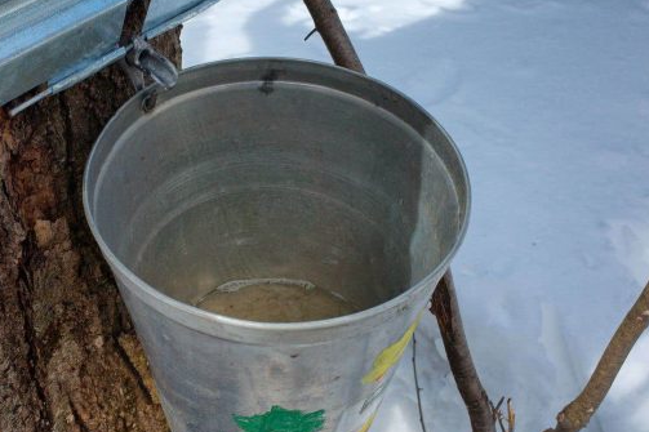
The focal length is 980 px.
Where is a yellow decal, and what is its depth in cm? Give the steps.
Location: (390, 356)
Edge pixels: (367, 383), (419, 315)
Size in the image = √((419 - 367)² + (383 - 315)²) = 86 px
True size ≈ 6.4 cm
Distance from the camera = focal length · true size / size in the image = 980 · 6.4 / 86 = 72.9 cm
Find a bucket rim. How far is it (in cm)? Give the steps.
Location: (248, 324)
Edge pixels: (89, 227), (469, 208)
Size in the image = √((469 - 89)² + (227 - 208)²) = 380 px
True size ≈ 24.4 cm
Distance from the camera = focal length · true size / size in the image = 980 · 24.4 / 380 = 62.9 cm
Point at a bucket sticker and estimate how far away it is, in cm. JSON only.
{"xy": [279, 428], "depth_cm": 73.5}
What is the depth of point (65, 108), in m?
0.756
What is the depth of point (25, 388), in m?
0.836
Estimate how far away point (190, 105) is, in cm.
81.9
